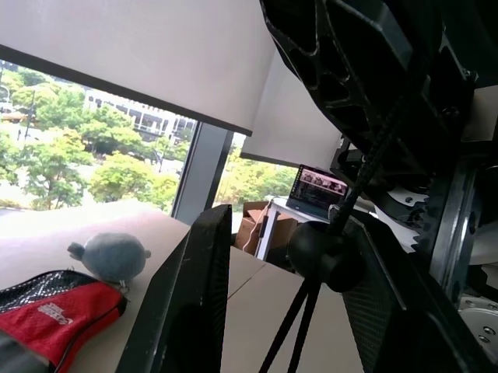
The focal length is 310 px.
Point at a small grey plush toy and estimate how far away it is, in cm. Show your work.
Location: (114, 256)
Opposite edges: (92, 237), (137, 274)
Size in the image = sqrt((137 - 92)^2 + (274 - 237)^2) = 58 px
Actual size: about 7.8 cm
Depth = focal length * actual size / size in the image = 310 * 7.8 / 58 = 41.7 cm
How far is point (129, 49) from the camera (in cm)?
69.6
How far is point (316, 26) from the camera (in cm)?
6.4
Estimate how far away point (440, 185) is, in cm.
8.7
